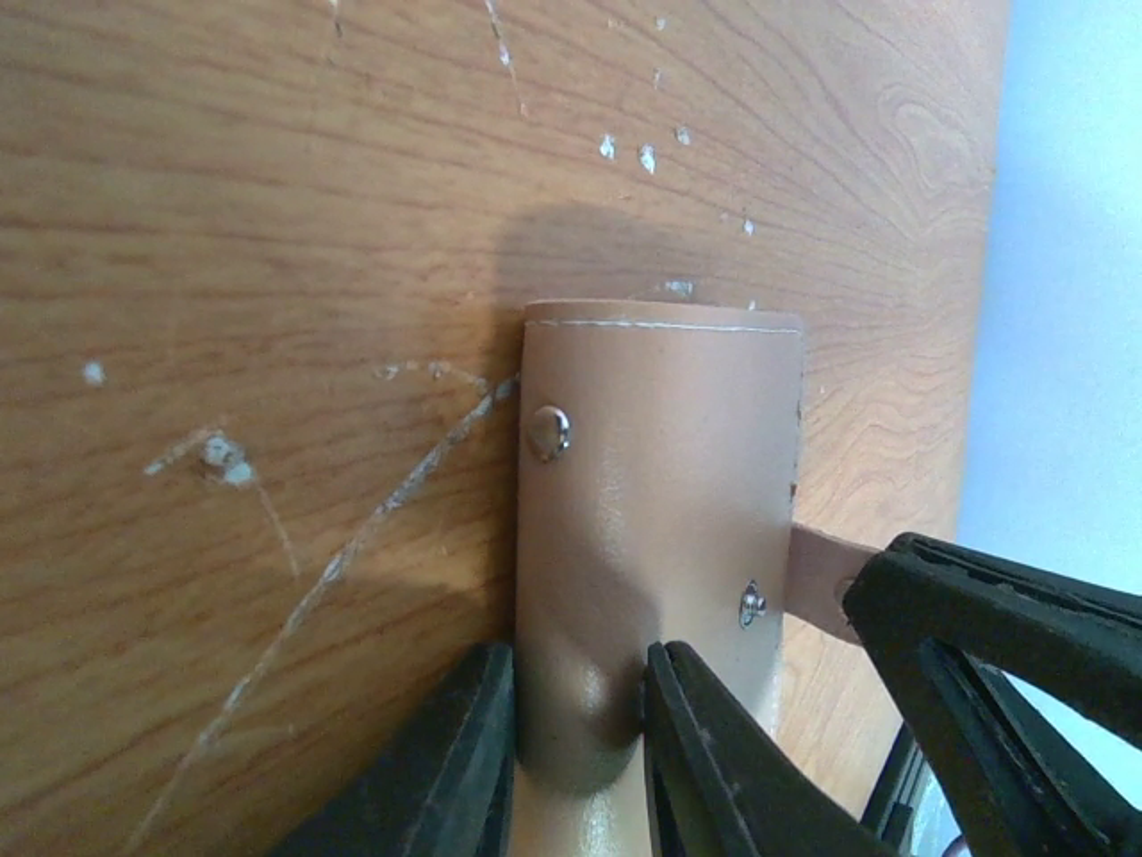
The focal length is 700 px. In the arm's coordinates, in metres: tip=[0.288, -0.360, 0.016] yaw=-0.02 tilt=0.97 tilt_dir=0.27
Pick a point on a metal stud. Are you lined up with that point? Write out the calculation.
Metal stud: at (548, 427)
Spot straight below the gripper: (575, 686)
Gap right in the picture ~ -0.005 m
Gap up in the picture ~ 0.036 m
Picture right, in the arm's axes = (cos(yaw), sin(yaw)) = (cos(-0.02), sin(-0.02)) = (1.000, -0.020)
Picture up, in the arm's axes = (-sin(yaw), cos(yaw)) = (0.020, 1.000)
Move = gap right * picture right + gap up * picture up = -0.005 * (1.000, -0.020) + 0.036 * (0.020, 1.000) = (-0.004, 0.036) m
Goal = tip + move = (0.288, -0.360) + (-0.004, 0.036) = (0.284, -0.324) m
Distance to move = sqrt((-0.004)**2 + 0.036**2) = 0.036 m
Lined up (within 0.02 m)? 0.036 >= 0.02, so no
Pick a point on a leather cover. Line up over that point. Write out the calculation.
Leather cover: at (664, 507)
Spot straight below the gripper: (575, 686)
Gap right in the picture ~ 0.010 m
Gap up in the picture ~ 0.024 m
Picture right, in the arm's axes = (cos(yaw), sin(yaw)) = (cos(-0.02), sin(-0.02)) = (1.000, -0.020)
Picture up, in the arm's axes = (-sin(yaw), cos(yaw)) = (0.020, 1.000)
Move = gap right * picture right + gap up * picture up = 0.010 * (1.000, -0.020) + 0.024 * (0.020, 1.000) = (0.010, 0.024) m
Goal = tip + move = (0.288, -0.360) + (0.010, 0.024) = (0.298, -0.336) m
Distance to move = sqrt(0.010**2 + 0.024**2) = 0.026 m
Lined up before moving (within 0.02 m)? 0.026 >= 0.02, so no
